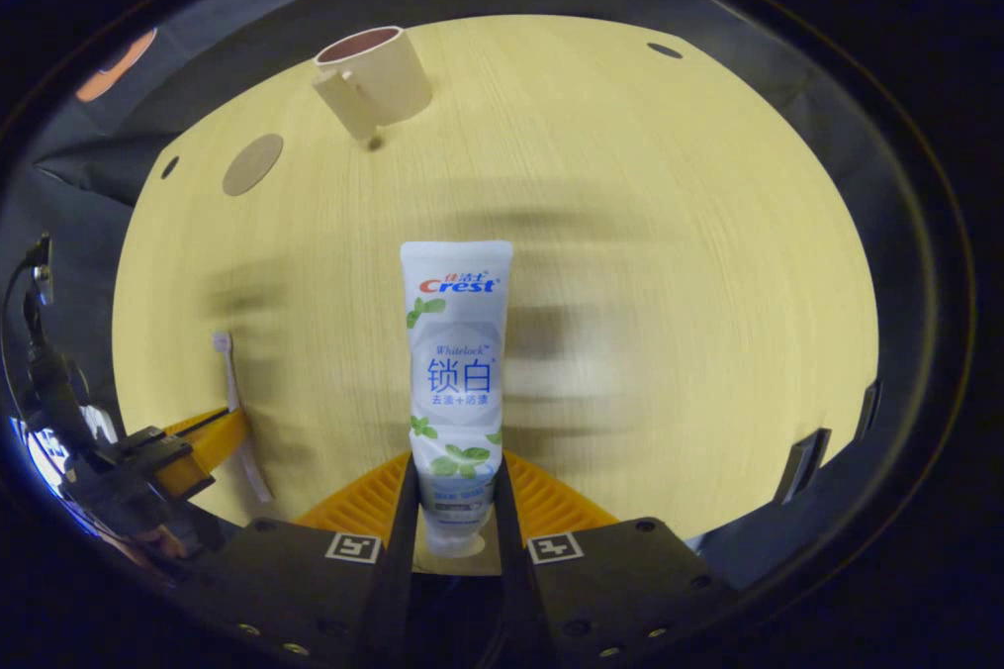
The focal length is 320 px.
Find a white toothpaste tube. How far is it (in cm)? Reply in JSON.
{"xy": [455, 271], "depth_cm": 11.5}
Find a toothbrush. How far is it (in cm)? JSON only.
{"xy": [222, 338], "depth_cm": 24.7}
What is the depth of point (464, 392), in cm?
11.4
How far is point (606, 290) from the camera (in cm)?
18.9
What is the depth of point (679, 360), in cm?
17.3
